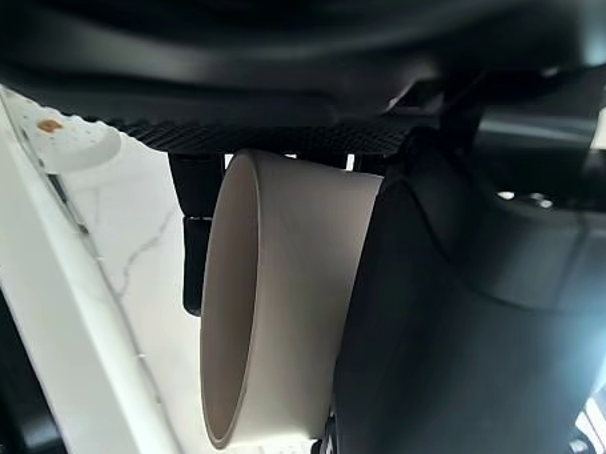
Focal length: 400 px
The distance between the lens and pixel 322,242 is 3.9 in.
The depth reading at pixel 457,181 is 2.1 in.
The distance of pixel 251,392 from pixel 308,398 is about 0.5 in.
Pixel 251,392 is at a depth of 3.7 in.
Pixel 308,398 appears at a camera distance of 3.7 in.
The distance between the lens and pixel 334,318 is 3.7 in.
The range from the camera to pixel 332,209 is 4.0 in.
